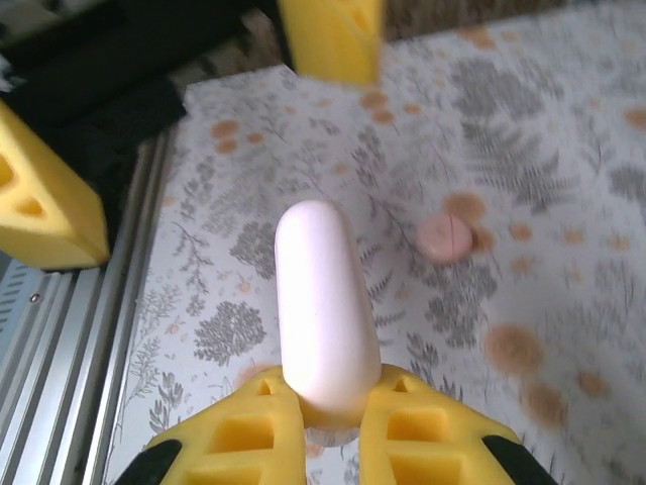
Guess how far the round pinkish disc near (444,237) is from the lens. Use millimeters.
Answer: Approximately 341mm.
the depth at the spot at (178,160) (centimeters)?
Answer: Roughly 50.4cm.
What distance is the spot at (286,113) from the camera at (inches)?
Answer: Depth: 21.0in.
